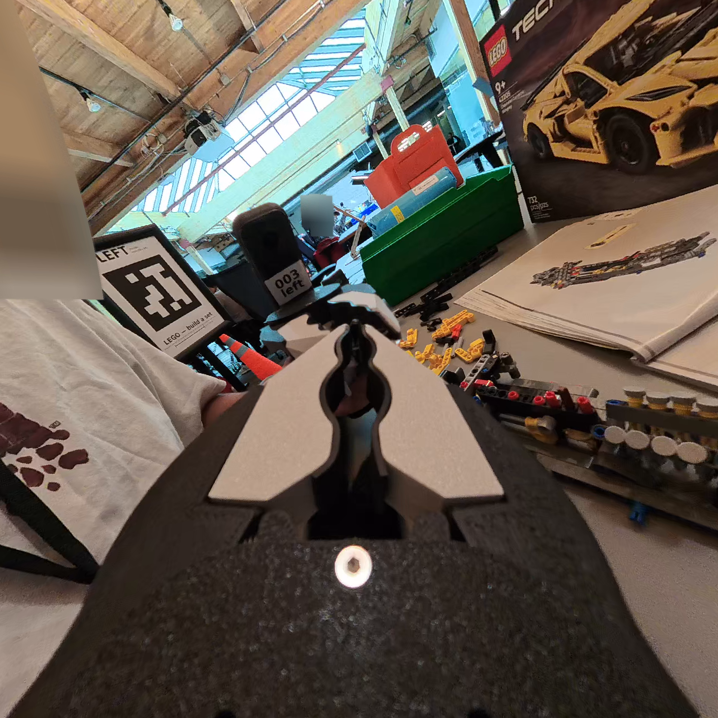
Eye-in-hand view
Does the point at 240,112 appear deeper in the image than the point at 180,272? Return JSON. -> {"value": true}
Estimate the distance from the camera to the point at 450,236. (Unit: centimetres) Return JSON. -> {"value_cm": 51.2}
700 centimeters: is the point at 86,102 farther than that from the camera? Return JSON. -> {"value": false}
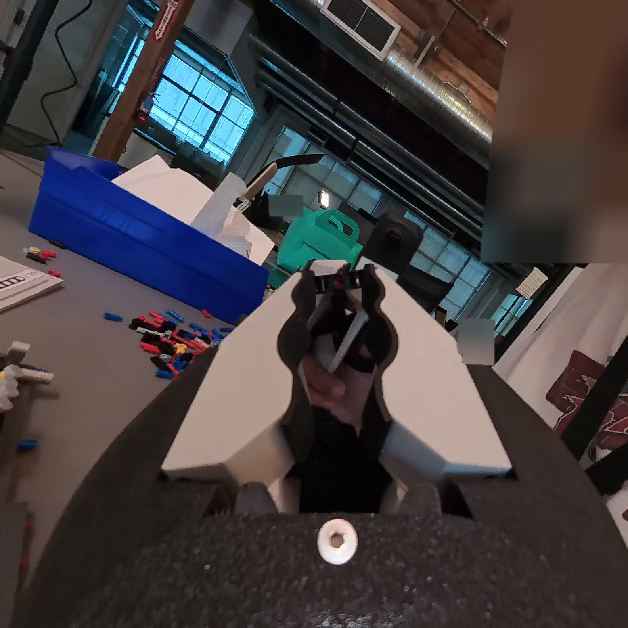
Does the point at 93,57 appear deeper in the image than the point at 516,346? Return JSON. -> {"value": true}
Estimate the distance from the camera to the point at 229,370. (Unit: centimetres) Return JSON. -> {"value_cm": 8.9}
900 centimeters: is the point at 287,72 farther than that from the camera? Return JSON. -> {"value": false}
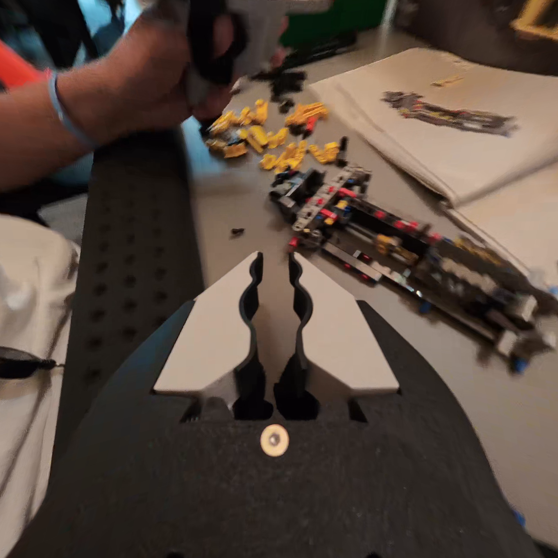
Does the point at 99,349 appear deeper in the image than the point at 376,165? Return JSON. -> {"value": false}
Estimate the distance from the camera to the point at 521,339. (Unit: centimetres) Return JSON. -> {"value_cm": 16.1}
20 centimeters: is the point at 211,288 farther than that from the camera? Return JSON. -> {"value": false}
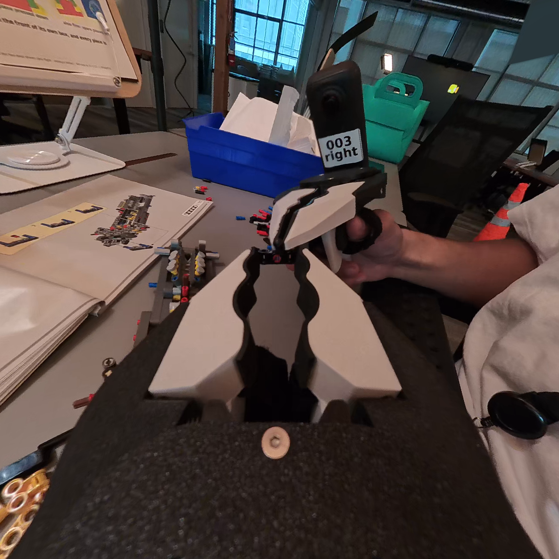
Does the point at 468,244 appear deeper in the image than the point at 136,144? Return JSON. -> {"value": false}
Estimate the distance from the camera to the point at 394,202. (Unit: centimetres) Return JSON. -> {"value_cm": 67.4}
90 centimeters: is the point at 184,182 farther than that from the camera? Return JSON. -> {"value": false}
